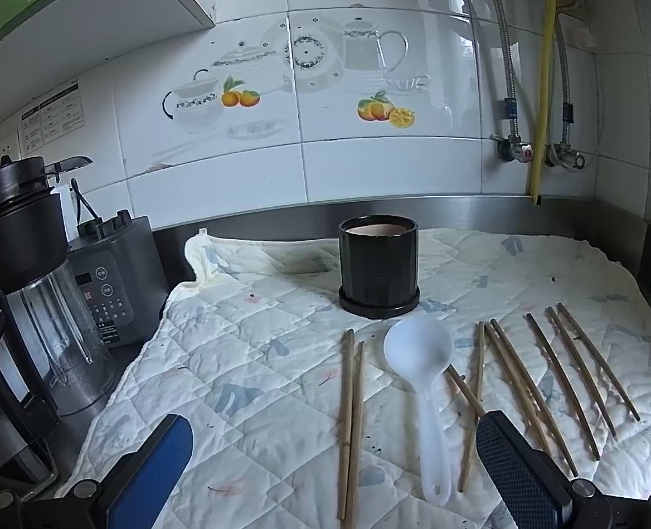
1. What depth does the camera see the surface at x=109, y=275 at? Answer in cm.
Roughly 39.7 centimetres from the viewpoint.
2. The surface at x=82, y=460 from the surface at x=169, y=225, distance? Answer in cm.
~44.0 centimetres
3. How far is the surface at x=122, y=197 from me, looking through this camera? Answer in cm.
56.8 centimetres.
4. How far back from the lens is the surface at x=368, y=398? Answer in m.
Around 0.304 metres.
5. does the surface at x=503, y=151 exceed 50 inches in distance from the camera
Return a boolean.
false
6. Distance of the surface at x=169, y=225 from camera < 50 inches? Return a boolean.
true
